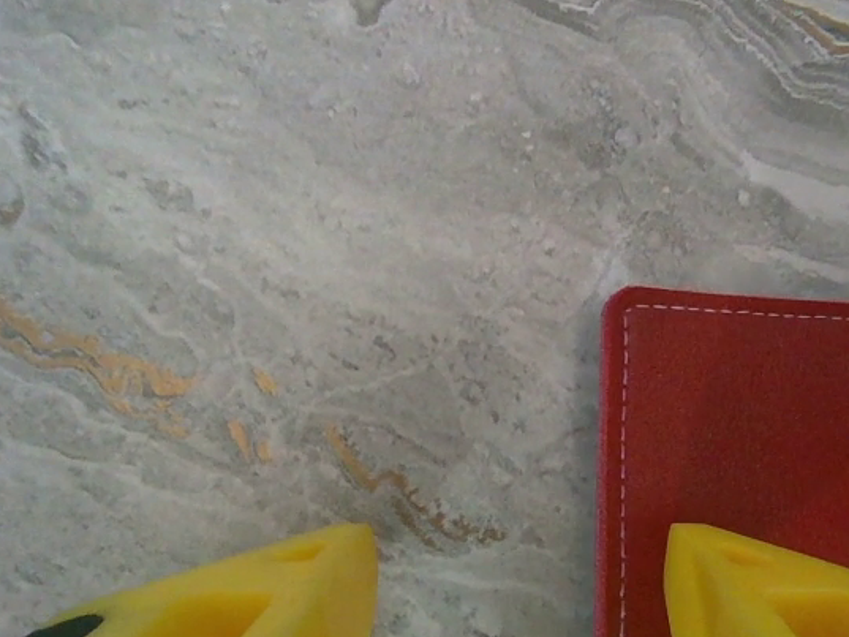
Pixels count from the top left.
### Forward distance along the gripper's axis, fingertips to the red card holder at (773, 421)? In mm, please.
18 millimeters.

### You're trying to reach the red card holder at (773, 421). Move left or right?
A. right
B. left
A

